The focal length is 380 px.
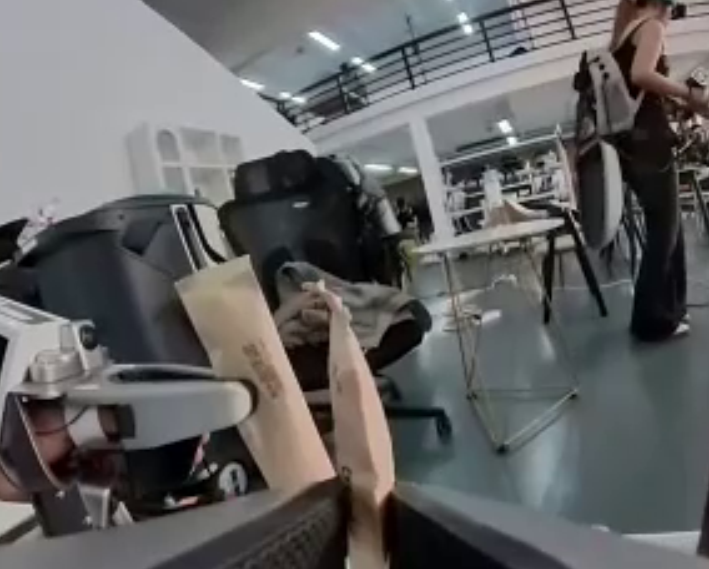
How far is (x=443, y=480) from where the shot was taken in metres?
1.034

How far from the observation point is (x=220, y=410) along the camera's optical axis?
20.4 centimetres

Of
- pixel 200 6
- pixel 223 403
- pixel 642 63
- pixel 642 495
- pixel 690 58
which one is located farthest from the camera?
pixel 200 6

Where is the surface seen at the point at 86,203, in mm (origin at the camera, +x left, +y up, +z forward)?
(1738, 535, 2167)

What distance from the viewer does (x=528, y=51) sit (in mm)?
4847

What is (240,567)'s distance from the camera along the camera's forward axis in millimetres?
64

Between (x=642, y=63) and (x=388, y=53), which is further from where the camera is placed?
(x=388, y=53)

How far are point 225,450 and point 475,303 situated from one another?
2.201 m

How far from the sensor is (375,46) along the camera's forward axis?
242.07 inches

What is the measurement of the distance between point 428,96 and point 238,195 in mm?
5056

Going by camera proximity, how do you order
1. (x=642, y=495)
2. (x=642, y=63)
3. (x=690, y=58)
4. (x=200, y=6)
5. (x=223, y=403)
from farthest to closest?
(x=200, y=6) > (x=690, y=58) > (x=642, y=63) > (x=642, y=495) > (x=223, y=403)

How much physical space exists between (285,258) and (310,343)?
0.384 metres

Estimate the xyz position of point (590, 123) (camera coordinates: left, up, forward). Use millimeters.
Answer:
(-955, 673, 1324)

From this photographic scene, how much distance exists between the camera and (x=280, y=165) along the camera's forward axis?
59.80 inches

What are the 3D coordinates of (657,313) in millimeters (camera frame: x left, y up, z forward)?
(-1374, -119, 1414)

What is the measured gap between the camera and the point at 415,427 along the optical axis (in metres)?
1.376

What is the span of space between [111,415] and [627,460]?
119.1 cm

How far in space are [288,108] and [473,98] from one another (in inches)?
128.40

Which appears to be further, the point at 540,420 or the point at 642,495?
the point at 540,420

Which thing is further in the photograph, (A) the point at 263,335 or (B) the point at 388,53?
(B) the point at 388,53

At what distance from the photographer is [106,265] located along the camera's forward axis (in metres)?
1.042

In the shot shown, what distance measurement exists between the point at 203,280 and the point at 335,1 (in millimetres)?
7181

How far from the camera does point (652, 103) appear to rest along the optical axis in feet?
3.824
